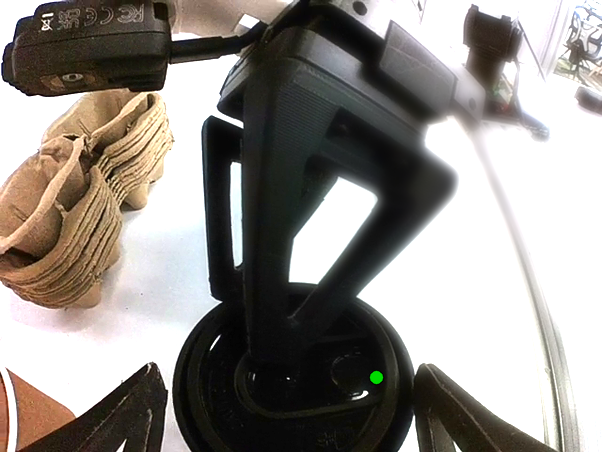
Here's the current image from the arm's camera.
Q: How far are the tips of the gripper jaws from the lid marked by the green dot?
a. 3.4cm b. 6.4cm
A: a
